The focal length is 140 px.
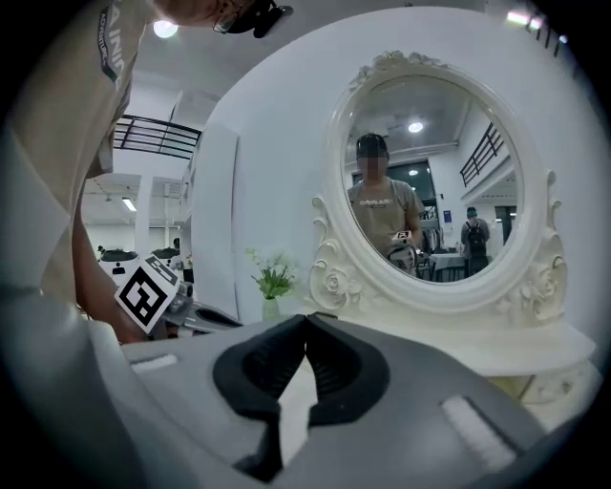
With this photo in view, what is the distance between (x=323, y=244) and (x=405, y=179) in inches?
10.54

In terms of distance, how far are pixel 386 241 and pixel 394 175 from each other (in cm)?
16.9

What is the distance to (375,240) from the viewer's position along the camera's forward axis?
12.48 inches

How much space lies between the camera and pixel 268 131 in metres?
0.643

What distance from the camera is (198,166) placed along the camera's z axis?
2.269 feet

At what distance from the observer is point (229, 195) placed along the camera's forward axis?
0.867 meters

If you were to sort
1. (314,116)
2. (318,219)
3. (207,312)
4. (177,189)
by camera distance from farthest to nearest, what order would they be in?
(177,189) > (314,116) > (318,219) > (207,312)

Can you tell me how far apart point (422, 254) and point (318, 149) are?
1.470 feet

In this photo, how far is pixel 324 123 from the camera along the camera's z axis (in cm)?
42.7

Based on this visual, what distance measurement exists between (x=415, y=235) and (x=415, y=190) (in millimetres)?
108

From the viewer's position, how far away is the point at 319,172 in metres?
0.448

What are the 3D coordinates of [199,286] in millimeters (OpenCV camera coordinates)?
(-617, 244, 702)

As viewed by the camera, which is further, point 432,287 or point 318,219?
point 318,219

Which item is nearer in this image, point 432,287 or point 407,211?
point 432,287

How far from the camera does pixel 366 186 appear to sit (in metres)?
0.343

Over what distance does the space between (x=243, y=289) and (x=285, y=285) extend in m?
0.523

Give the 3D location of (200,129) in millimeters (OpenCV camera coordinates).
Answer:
(-2336, -2515, 2239)

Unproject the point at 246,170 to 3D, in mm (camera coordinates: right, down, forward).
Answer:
(-353, -435, 769)

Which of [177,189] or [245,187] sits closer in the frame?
[245,187]

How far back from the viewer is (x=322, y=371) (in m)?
0.081

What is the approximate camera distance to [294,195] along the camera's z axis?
52.2 centimetres

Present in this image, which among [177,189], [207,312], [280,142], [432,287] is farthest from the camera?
[177,189]

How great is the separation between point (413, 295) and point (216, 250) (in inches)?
37.24
